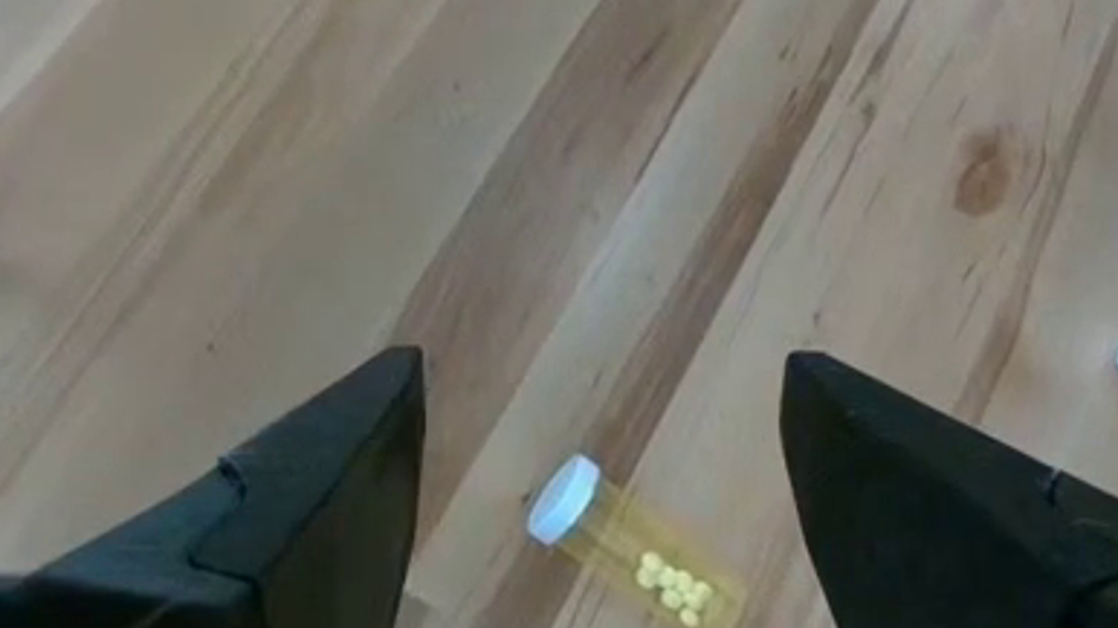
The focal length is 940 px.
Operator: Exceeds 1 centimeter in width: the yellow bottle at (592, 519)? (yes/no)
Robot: yes
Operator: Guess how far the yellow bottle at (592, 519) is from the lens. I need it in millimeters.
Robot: about 285 millimeters
